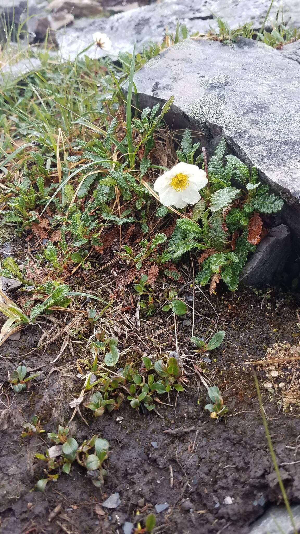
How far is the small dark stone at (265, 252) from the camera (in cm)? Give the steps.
Opposite edges: (286, 226), (246, 286)
Physical size ~ 4.3 cm
Size in pixels = sqrt((286 - 246)**2 + (286 - 226)**2) = 72 px
Focal length ~ 430 px
Depth = focal length * physical size / size in pixels = 430 * 4.3 / 72 = 25.7 cm
